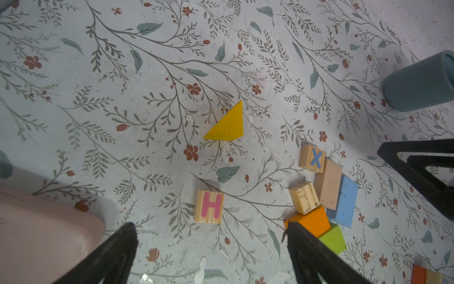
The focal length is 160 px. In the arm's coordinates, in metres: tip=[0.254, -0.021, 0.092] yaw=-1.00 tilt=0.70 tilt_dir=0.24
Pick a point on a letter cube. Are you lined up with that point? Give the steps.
Letter cube: pixel (208, 199)
Going straight down, the gripper lands at: (191, 204)
Offset right in the picture ≈ 0.016 m
Offset up in the picture ≈ 0.006 m
Picture right, in the arm's axes = (cos(yaw), sin(yaw)) = (cos(-1.00), sin(-1.00)) = (0.540, -0.841)
Picture up, in the arm's axes = (-sin(yaw), cos(yaw)) = (0.841, 0.540)
Move = offset right × picture right + offset up × picture up = 0.016 × (0.540, -0.841) + 0.006 × (0.841, 0.540) = (0.014, -0.010) m
New position = tip + move = (0.254, -0.021) + (0.014, -0.010) = (0.268, -0.031) m
Distance to move = √(0.014² + (-0.010)²) = 0.017 m
Lined up (within 0.02 m)? 0.017 < 0.02, so yes
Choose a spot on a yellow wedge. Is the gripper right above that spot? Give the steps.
Yellow wedge: pixel (227, 130)
Going straight down, the gripper lands at: (191, 204)
Offset right in the picture ≈ 0.034 m
Offset up in the picture ≈ 0.075 m
Picture right, in the arm's axes = (cos(yaw), sin(yaw)) = (cos(-1.00), sin(-1.00)) = (0.540, -0.841)
Picture up, in the arm's axes = (-sin(yaw), cos(yaw)) = (0.841, 0.540)
Move = offset right × picture right + offset up × picture up = 0.034 × (0.540, -0.841) + 0.075 × (0.841, 0.540) = (0.081, 0.012) m
New position = tip + move = (0.254, -0.021) + (0.081, 0.012) = (0.335, -0.009) m
Distance to move = √(0.081² + 0.012²) = 0.082 m
Lined up (within 0.02 m)? 0.082 ≥ 0.02, so no
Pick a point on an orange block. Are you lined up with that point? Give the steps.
Orange block: pixel (314, 221)
Going straight down, the gripper lands at: (191, 204)
Offset right in the picture ≈ 0.158 m
Offset up in the picture ≈ -0.026 m
Picture right, in the arm's axes = (cos(yaw), sin(yaw)) = (cos(-1.00), sin(-1.00)) = (0.540, -0.841)
Picture up, in the arm's axes = (-sin(yaw), cos(yaw)) = (0.841, 0.540)
Move = offset right × picture right + offset up × picture up = 0.158 × (0.540, -0.841) + (-0.026) × (0.841, 0.540) = (0.063, -0.147) m
New position = tip + move = (0.254, -0.021) + (0.063, -0.147) = (0.317, -0.168) m
Distance to move = √(0.063² + (-0.147)²) = 0.160 m
Lined up (within 0.02 m)? 0.160 ≥ 0.02, so no
